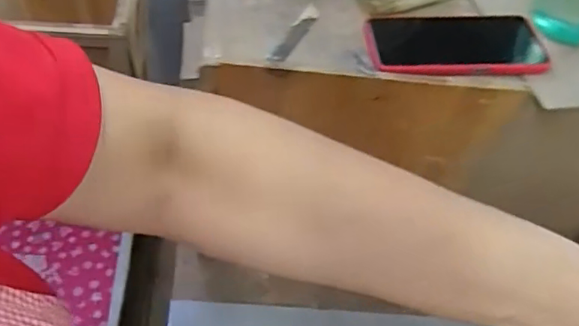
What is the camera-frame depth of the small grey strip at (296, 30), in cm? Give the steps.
Edges: (316, 7), (270, 63)
True span parallel to the image plane ≈ 7.4 cm
Span in the image = √((316 - 270)² + (63 - 7)²) = 72 px
Focal length ≈ 550 px
Distance = focal length × true span / span in the image = 550 × 7.4 / 72 = 56.5 cm
